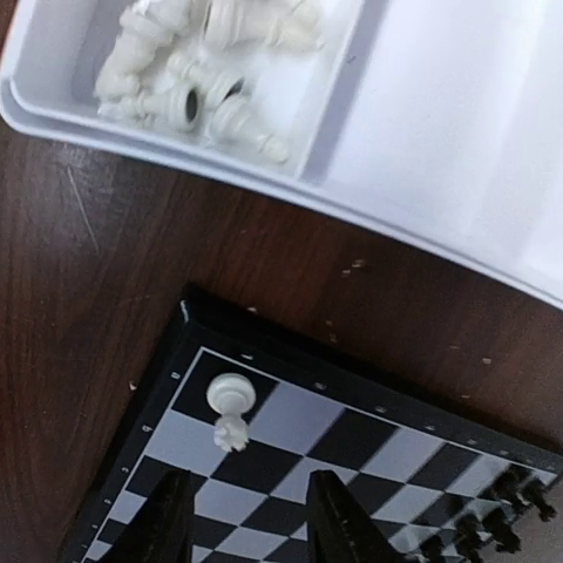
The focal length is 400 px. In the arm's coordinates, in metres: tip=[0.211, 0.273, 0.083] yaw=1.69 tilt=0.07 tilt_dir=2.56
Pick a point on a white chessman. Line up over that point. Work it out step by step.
White chessman: pixel (231, 395)
Where the gripper would land: (242, 379)
Gap right in the picture ≈ -0.004 m
Gap up in the picture ≈ -0.007 m
Picture right, in the arm's axes = (cos(yaw), sin(yaw)) = (cos(1.69), sin(1.69)) = (-0.119, 0.993)
Picture up, in the arm's axes = (-sin(yaw), cos(yaw)) = (-0.993, -0.119)
Move = gap right × picture right + gap up × picture up = -0.004 × (-0.119, 0.993) + (-0.007) × (-0.993, -0.119) = (0.007, -0.003) m
New position = tip + move = (0.211, 0.273) + (0.007, -0.003) = (0.218, 0.270) m
Length of the move = √(0.007² + (-0.003)²) = 0.008 m
Lined up already (within 0.02 m)? 0.008 < 0.02, so yes
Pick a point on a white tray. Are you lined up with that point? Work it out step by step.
White tray: pixel (458, 135)
Where the gripper would land: (242, 379)
Gap right in the picture ≈ 0.082 m
Gap up in the picture ≈ 0.087 m
Picture right, in the arm's axes = (cos(yaw), sin(yaw)) = (cos(1.69), sin(1.69)) = (-0.119, 0.993)
Picture up, in the arm's axes = (-sin(yaw), cos(yaw)) = (-0.993, -0.119)
Move = gap right × picture right + gap up × picture up = 0.082 × (-0.119, 0.993) + 0.087 × (-0.993, -0.119) = (-0.096, 0.071) m
New position = tip + move = (0.211, 0.273) + (-0.096, 0.071) = (0.115, 0.344) m
Length of the move = √((-0.096)² + 0.071²) = 0.119 m
Lined up (within 0.02 m)? 0.119 ≥ 0.02, so no
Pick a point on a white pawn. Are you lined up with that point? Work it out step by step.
White pawn: pixel (216, 85)
Where the gripper would land: (242, 379)
Gap right in the picture ≈ -0.005 m
Gap up in the picture ≈ 0.099 m
Picture right, in the arm's axes = (cos(yaw), sin(yaw)) = (cos(1.69), sin(1.69)) = (-0.119, 0.993)
Picture up, in the arm's axes = (-sin(yaw), cos(yaw)) = (-0.993, -0.119)
Move = gap right × picture right + gap up × picture up = -0.005 × (-0.119, 0.993) + 0.099 × (-0.993, -0.119) = (-0.098, -0.017) m
New position = tip + move = (0.211, 0.273) + (-0.098, -0.017) = (0.113, 0.256) m
Length of the move = √((-0.098)² + (-0.017)²) = 0.099 m
Lined up (within 0.02 m)? 0.099 ≥ 0.02, so no
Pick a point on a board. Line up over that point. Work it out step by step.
Board: pixel (419, 463)
Where the gripper would land: (242, 379)
Gap right in the picture ≈ 0.086 m
Gap up in the picture ≈ -0.064 m
Picture right, in the arm's axes = (cos(yaw), sin(yaw)) = (cos(1.69), sin(1.69)) = (-0.119, 0.993)
Picture up, in the arm's axes = (-sin(yaw), cos(yaw)) = (-0.993, -0.119)
Move = gap right × picture right + gap up × picture up = 0.086 × (-0.119, 0.993) + (-0.064) × (-0.993, -0.119) = (0.053, 0.093) m
New position = tip + move = (0.211, 0.273) + (0.053, 0.093) = (0.264, 0.366) m
Length of the move = √(0.053² + 0.093²) = 0.107 m
Lined up already (within 0.02 m)? 0.107 ≥ 0.02, so no
